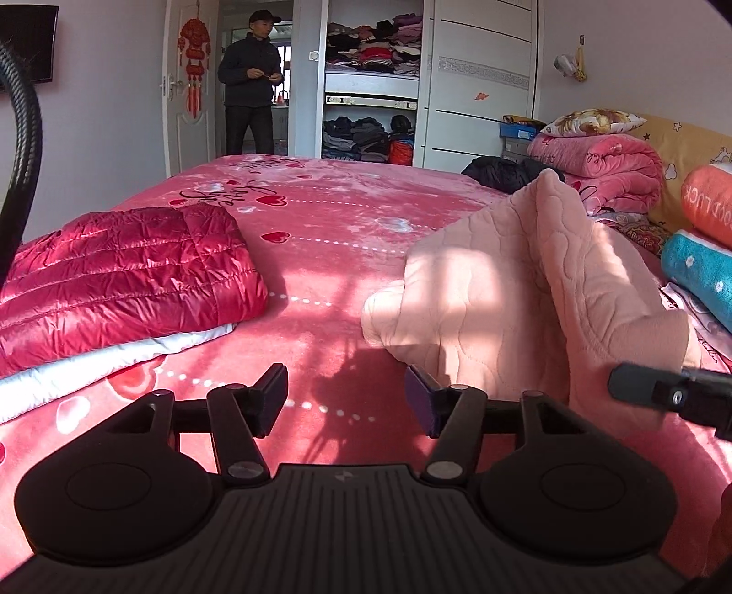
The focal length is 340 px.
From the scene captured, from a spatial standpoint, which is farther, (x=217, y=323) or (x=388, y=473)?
(x=217, y=323)

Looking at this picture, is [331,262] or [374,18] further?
[374,18]

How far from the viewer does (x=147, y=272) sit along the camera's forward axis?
11.18 inches

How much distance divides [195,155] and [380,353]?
2607mm

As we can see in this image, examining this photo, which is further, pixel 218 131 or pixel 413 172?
pixel 218 131

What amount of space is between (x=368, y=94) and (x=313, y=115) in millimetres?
409

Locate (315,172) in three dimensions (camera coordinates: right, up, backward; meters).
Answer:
(-0.114, 0.404, -1.136)

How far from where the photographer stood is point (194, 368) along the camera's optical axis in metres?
0.308

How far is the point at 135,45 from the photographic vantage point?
1.376 meters

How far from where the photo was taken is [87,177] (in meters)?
1.351

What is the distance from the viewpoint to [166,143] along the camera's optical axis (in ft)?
6.479

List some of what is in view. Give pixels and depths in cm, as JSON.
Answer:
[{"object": "bed", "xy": [330, 220], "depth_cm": 67.6}, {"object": "folded red puffer jacket", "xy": [124, 274], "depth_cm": 26.7}]

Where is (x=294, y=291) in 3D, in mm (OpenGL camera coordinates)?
(-71, -3, -442)

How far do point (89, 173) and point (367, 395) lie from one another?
6.267ft

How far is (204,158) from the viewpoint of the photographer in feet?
8.176

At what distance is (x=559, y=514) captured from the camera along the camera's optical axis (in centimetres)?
4.1

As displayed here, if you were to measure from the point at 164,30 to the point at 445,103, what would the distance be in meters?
2.070

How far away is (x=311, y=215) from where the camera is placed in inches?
27.23
